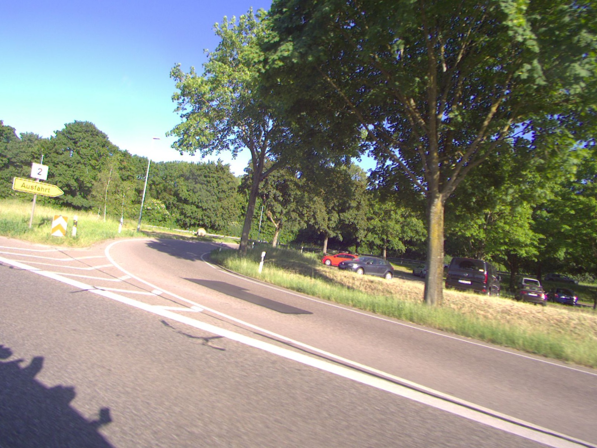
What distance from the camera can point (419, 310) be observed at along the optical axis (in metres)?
10.1

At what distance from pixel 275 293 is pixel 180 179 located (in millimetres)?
71269

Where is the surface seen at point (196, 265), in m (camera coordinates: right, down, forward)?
(-4.89, 1.92, 17.36)

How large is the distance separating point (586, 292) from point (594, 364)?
52.9 metres

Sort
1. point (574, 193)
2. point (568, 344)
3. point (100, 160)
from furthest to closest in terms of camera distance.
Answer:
point (100, 160)
point (574, 193)
point (568, 344)

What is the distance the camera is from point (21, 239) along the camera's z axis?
44.2 ft

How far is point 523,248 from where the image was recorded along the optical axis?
30.3m

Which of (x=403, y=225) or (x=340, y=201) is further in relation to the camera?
(x=403, y=225)

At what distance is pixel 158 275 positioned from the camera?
35.9 feet

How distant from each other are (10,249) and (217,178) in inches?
2556

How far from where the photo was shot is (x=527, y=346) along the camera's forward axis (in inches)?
323

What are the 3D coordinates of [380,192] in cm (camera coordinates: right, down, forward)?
(361, -133, 1653)

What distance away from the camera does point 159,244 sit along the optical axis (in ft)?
89.3

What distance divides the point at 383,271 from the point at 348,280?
1073 centimetres

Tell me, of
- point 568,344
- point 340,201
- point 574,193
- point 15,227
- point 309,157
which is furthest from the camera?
point 574,193

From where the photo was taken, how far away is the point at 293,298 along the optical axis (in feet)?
35.7

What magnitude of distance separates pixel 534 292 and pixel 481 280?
479 inches

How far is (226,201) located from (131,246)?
5607cm

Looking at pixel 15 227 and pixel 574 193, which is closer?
pixel 15 227

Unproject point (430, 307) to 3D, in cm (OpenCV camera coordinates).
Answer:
(379, 231, 1077)

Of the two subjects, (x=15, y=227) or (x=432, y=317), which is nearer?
(x=432, y=317)

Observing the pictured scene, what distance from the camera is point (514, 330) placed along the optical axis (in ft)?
30.9

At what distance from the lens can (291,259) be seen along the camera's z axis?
22.1 meters
